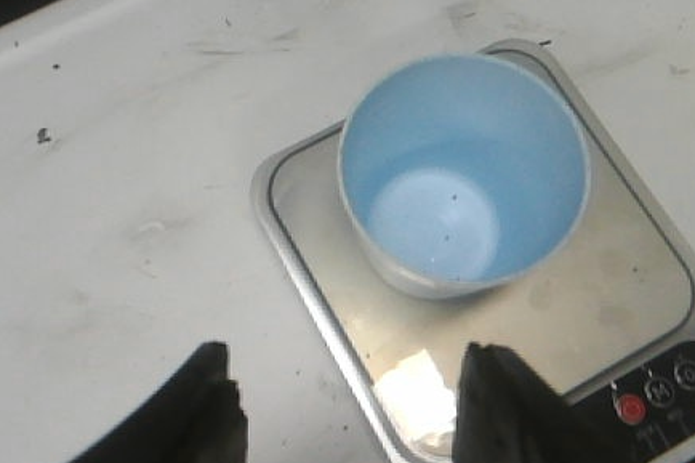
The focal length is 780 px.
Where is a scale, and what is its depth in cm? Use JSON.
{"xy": [610, 319], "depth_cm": 31.0}
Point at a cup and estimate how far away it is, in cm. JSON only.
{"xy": [465, 152], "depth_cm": 29.1}
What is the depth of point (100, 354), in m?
0.34
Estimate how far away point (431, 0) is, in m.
0.39
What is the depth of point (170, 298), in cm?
34.4
